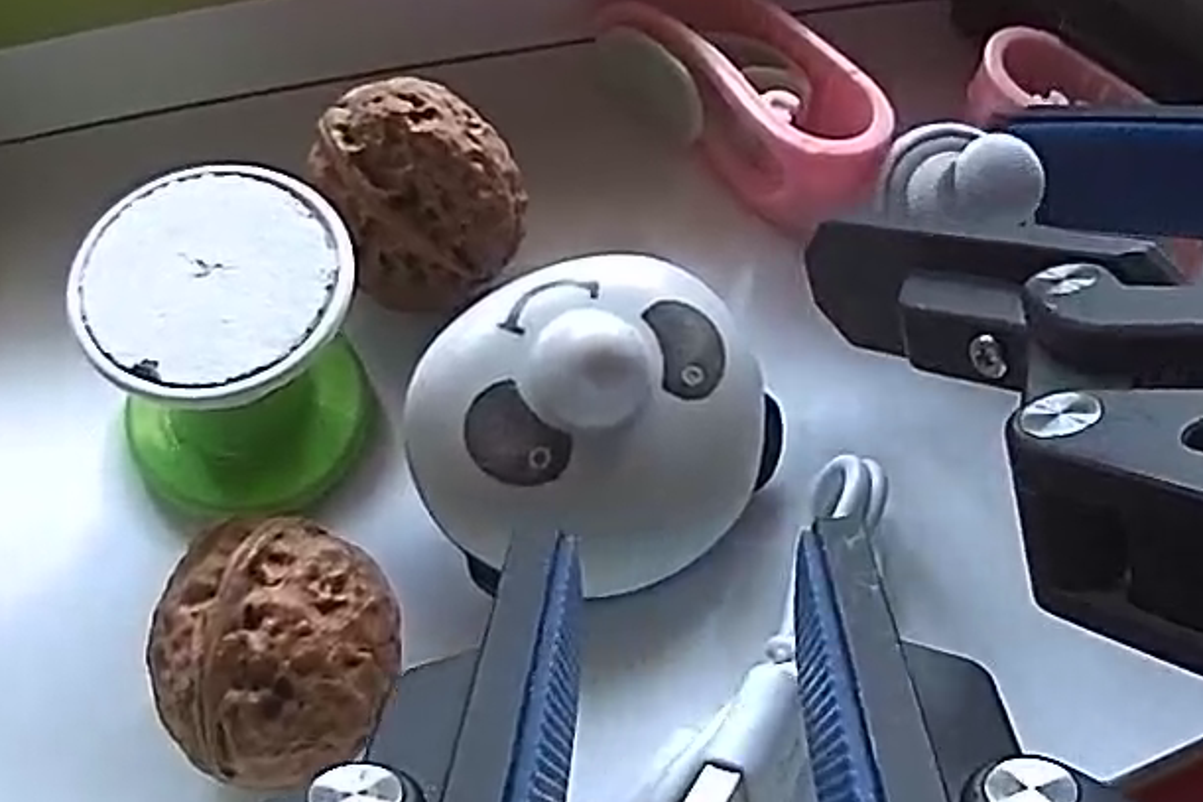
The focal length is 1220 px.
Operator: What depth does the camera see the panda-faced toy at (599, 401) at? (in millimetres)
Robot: 139 millimetres.
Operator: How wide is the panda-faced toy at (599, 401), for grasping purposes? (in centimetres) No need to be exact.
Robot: 4 centimetres.
